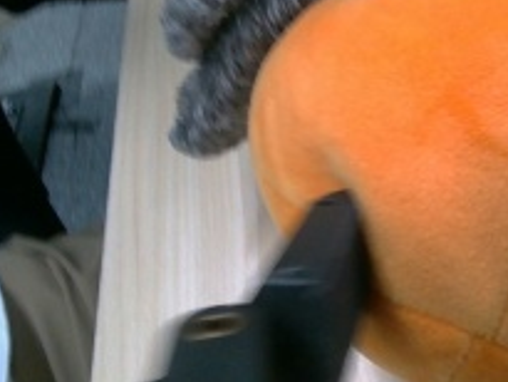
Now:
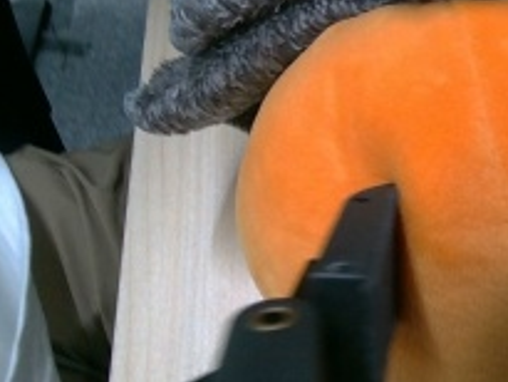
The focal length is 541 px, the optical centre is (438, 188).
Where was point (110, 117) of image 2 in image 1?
hidden
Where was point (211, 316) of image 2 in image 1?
out of view
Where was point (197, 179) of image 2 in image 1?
[173, 261]
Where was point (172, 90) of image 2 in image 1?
moved
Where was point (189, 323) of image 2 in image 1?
out of view
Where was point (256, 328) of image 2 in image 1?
on the gripper
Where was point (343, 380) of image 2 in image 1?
on the gripper
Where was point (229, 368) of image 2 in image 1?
on the gripper
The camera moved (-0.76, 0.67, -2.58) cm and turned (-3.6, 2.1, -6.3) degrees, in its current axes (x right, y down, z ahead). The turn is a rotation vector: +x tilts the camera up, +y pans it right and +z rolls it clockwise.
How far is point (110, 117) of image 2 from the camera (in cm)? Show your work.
In image 1: hidden, so can't triangulate
Estimated depth ~ 108.7 cm
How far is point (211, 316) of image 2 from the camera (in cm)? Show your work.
In image 1: out of view, so can't triangulate
Estimated depth ~ 19.3 cm
